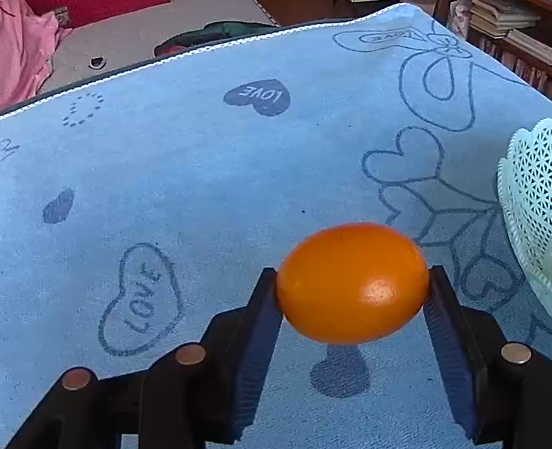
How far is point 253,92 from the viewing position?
0.39 m

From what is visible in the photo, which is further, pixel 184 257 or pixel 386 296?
pixel 184 257

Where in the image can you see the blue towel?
(162, 169)

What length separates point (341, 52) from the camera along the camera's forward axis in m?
0.44

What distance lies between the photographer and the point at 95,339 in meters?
0.23

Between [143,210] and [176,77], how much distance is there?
217 millimetres

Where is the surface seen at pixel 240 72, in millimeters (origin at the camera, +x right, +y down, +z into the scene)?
(-44, -168, 428)

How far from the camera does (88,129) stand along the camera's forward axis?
38.0 centimetres

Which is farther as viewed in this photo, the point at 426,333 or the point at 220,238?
the point at 220,238

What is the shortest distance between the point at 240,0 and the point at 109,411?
7.088 ft

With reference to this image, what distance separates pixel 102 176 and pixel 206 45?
269mm

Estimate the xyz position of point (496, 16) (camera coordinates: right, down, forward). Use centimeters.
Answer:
(92.7, -89.2, 136.5)

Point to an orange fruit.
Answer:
[354,283]

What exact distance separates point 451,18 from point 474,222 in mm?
1882

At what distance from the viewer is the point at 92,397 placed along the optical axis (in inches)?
2.85

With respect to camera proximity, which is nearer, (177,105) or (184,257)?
(184,257)

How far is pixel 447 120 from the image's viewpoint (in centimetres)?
32.9

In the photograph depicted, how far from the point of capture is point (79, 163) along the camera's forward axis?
1.110ft

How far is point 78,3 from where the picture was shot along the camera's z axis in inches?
94.39
